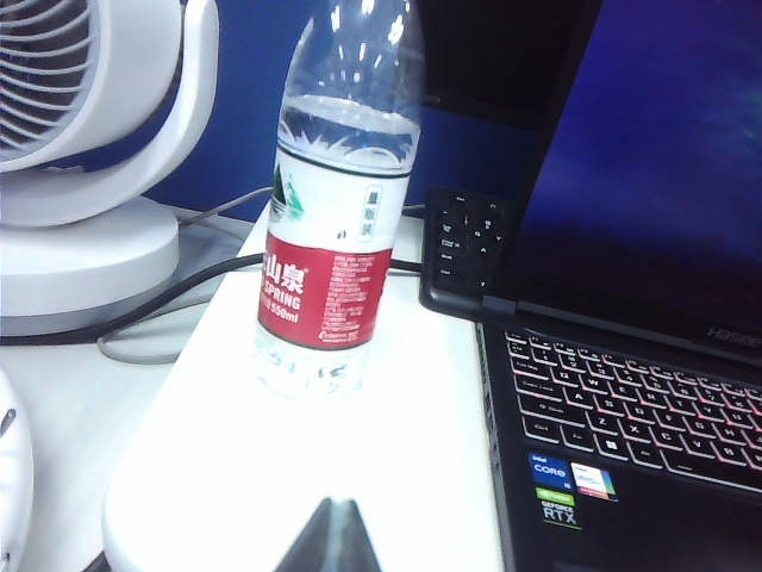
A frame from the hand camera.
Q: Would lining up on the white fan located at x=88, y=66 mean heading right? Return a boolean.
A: false
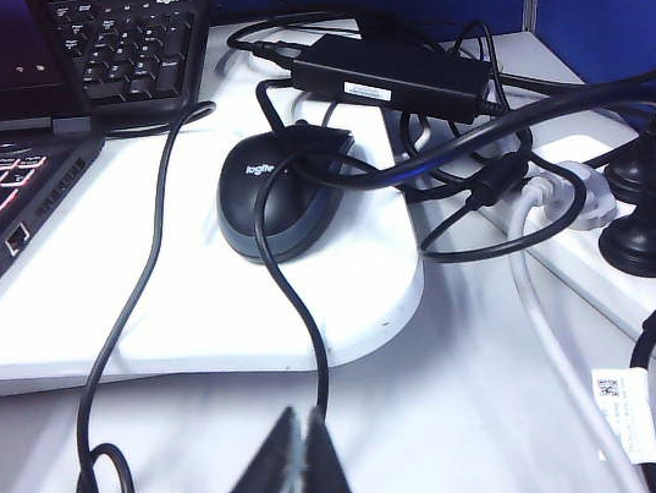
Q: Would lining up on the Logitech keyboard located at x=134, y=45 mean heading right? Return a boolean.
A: false
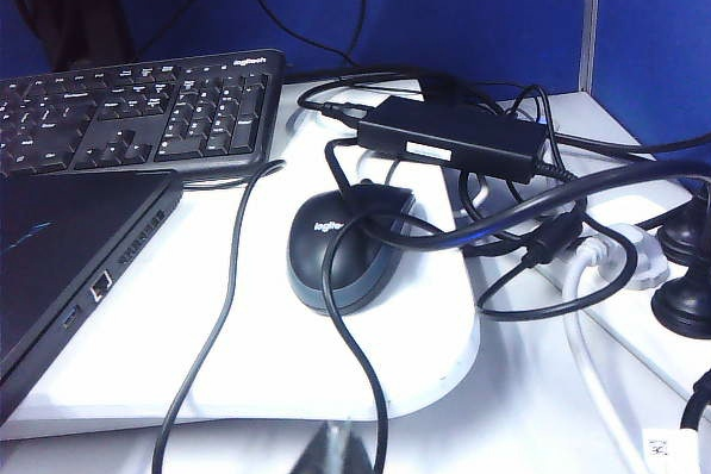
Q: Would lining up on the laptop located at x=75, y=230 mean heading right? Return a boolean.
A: false
